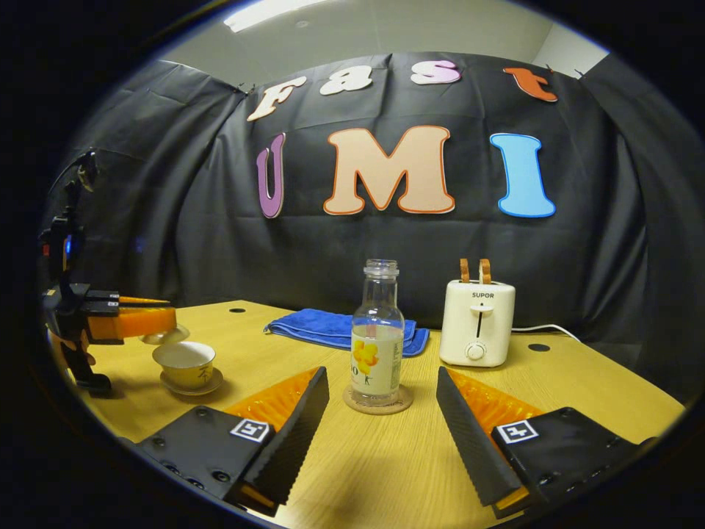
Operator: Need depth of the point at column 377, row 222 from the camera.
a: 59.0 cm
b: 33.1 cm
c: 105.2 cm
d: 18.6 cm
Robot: a
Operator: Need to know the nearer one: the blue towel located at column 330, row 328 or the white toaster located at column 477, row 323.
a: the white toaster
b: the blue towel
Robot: a
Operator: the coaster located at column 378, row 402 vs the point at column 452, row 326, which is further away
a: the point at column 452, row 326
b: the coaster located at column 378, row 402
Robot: a
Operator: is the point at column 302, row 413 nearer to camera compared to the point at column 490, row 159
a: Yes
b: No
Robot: a
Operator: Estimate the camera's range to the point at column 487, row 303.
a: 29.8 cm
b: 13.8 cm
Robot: a
